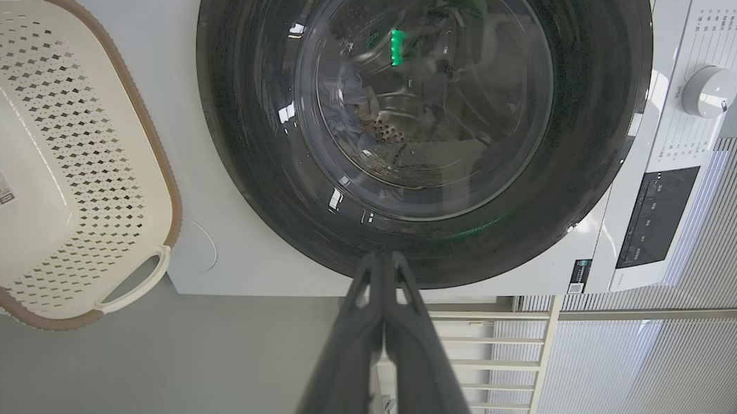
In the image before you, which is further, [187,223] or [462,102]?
[187,223]

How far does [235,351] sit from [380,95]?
698 millimetres

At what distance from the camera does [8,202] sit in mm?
379

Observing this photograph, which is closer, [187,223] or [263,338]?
[187,223]

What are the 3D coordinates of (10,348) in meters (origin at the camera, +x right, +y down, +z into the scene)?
(-0.388, 0.154, 0.374)

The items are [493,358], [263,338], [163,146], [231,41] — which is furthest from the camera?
[493,358]

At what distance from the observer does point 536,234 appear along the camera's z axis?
389 millimetres

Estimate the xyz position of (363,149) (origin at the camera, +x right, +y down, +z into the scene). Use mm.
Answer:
(-6, -73, 439)

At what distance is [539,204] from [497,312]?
1206mm

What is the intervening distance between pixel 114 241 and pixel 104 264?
0.042m

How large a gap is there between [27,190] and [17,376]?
20.7 cm

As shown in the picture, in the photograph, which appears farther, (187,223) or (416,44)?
(187,223)

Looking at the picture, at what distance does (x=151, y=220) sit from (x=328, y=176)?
23.0 centimetres

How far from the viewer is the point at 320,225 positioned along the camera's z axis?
434 mm

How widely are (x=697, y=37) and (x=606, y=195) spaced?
180 mm

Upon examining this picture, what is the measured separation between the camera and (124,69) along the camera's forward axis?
1.248 ft

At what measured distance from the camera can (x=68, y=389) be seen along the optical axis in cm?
43.6

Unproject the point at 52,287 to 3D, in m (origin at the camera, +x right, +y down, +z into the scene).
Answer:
(-0.327, 0.084, 0.363)

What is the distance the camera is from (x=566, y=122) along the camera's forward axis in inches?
13.71

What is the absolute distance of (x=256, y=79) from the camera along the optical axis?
370 mm

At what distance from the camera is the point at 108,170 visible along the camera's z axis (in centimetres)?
43.7

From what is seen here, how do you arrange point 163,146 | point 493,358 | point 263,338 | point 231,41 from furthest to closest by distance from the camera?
point 493,358 → point 263,338 → point 163,146 → point 231,41

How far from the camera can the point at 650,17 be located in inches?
10.72
